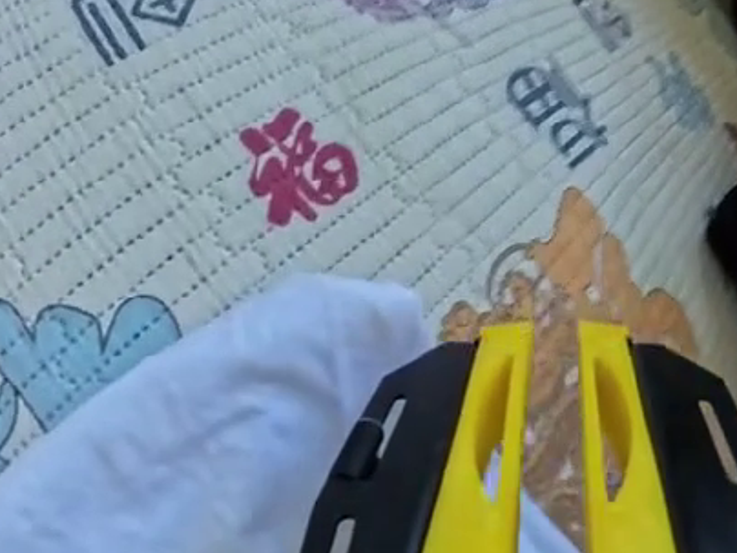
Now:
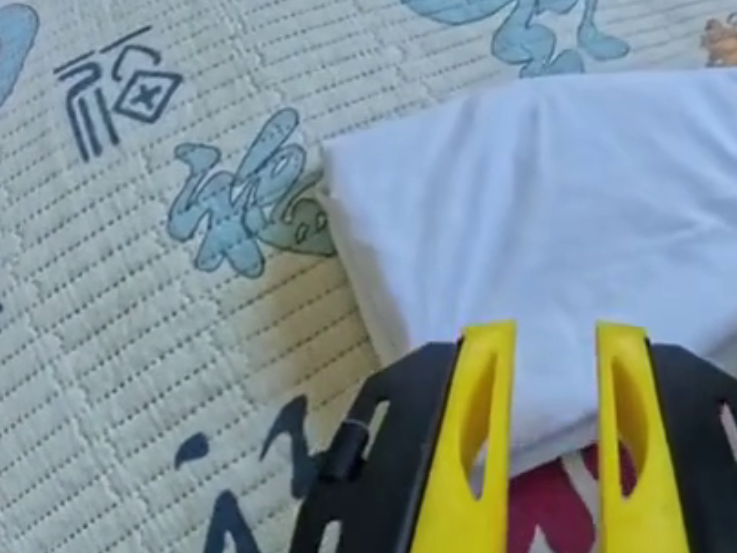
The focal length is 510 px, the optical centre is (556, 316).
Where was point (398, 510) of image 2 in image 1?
on the gripper
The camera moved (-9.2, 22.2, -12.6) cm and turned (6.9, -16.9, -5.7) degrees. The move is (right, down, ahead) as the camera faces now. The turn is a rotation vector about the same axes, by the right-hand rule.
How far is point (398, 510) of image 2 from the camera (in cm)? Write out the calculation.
In image 1: it moves with the camera, so can't triangulate
Depth ≈ 7.4 cm
